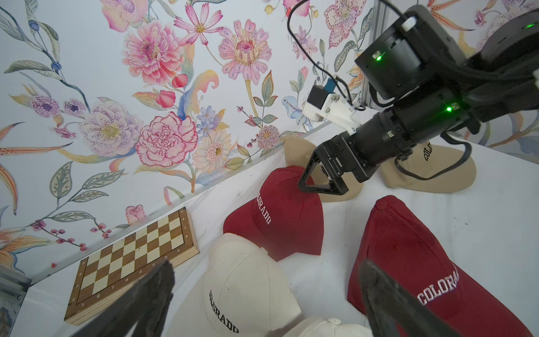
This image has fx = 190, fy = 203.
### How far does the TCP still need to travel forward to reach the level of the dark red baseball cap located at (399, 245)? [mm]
124

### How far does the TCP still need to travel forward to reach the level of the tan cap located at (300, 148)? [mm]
356

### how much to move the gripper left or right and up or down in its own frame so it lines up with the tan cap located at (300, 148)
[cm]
right by 8.0 and down by 8.3

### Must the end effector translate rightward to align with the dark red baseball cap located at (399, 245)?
Yes.

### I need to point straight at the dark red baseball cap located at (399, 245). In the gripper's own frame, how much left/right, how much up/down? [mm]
right by 185 and down by 124

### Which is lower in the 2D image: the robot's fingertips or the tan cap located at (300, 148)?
The robot's fingertips.

